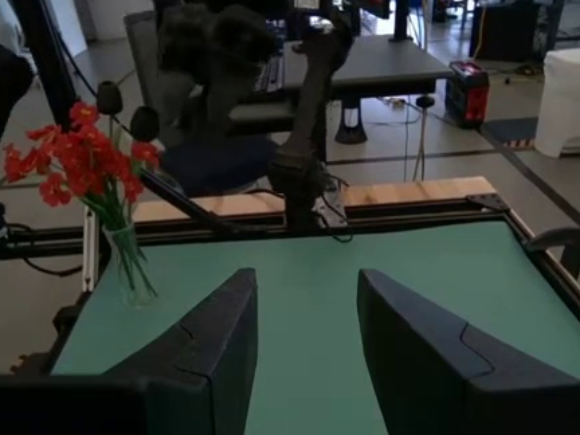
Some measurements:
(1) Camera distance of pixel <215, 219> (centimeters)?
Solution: Approximately 79.2 centimeters.
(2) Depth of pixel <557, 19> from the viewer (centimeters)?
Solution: 440.4 centimeters or so.
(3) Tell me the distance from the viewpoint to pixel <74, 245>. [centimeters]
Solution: Somewhere near 81.7 centimeters.
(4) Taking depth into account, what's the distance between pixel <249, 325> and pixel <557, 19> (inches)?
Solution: Roughly 214.8 inches in a straight line.
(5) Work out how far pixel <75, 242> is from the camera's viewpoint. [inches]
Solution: Depth: 32.4 inches.
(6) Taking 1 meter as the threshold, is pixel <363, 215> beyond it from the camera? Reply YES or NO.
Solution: NO.
